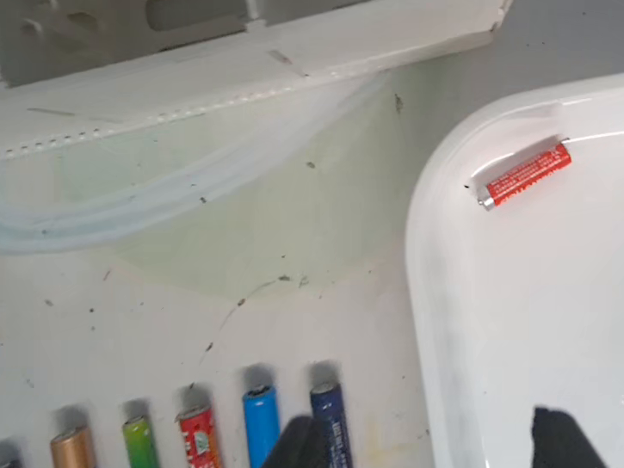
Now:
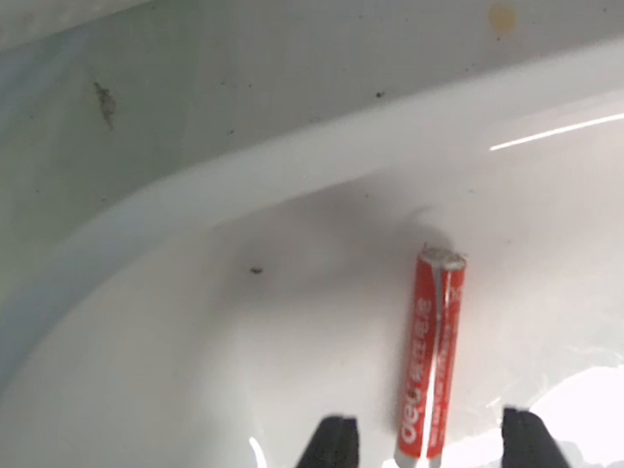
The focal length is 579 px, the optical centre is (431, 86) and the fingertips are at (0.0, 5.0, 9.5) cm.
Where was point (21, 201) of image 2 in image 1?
[353, 146]
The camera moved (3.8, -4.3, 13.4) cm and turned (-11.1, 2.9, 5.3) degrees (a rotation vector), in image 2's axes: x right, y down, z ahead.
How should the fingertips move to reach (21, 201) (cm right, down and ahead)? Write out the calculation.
Same point in image 1: (353, 146)
Lens distortion: small
With the camera's turn undone = (353, 146) rotated by (11.1, -2.9, -5.3) degrees = (324, 42)
Shift in x = 324 - 21 = 303 px
Pixels from centre = 324 - 431 = -107 px
Depth = (focal length * move right - pixels from centre * move ahead) / shift = (579 * 3.8 - (-107) * 13.4) / 303 = (2200.2 - (-1433.8)) / 303 = 3634 / 303 = 12.0 cm
Right of the camera ~ -8.5 cm
Down from the camera ~ 2.2 cm
From the fingertips = (right, down, depth) - fingertips = (-8.5, 2.2, 12.0) - (0.0, 5.0, 9.5) = (-8.5, -2.8, 2.5) cm
If I closed now, would that point be between the fingertips? no
